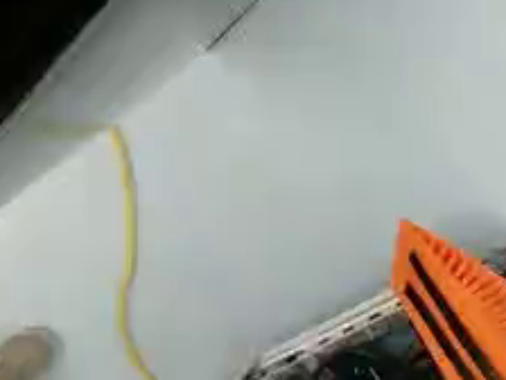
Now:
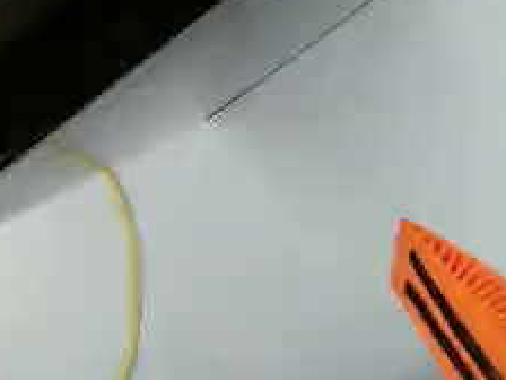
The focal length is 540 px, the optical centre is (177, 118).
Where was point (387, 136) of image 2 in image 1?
[371, 34]
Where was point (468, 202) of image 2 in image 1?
[454, 96]
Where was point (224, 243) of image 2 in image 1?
[212, 152]
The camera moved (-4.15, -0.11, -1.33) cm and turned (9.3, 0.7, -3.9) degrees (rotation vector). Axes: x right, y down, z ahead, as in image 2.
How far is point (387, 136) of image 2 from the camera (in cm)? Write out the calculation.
Match in image 1: (371, 34)
Lens distortion: small
With the camera's turn undone = (371, 34) rotated by (-9.3, -0.7, 3.9) degrees = (364, 135)
Parallax in x = 364 − 387 = -23 px
Pixels from centre = 364 − 177 = 187 px
Depth = (focal length × move right − pixels from centre × move ahead) ÷ parallax = (540 × (-4.15) − 187 × (-1.33)) ÷ (-23) = (-2241 − (-248.71)) ÷ (-23) = -1992.29 ÷ (-23) = 86.6 cm
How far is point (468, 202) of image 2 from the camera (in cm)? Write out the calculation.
Match in image 1: (454, 96)
Lens distortion: small
With the camera's turn undone = (454, 96) rotated by (-9.3, -0.7, 3.9) degrees = (446, 203)
Parallax in x = 446 − 468 = -22 px
Pixels from centre = 446 − 177 = 269 px
Depth = (focal length × move right − pixels from centre × move ahead) ÷ parallax = (540 × (-4.15) − 269 × (-1.33)) ÷ (-22) = (-2241 − (-357.77)) ÷ (-22) = -1883.23 ÷ (-22) = 85.6 cm
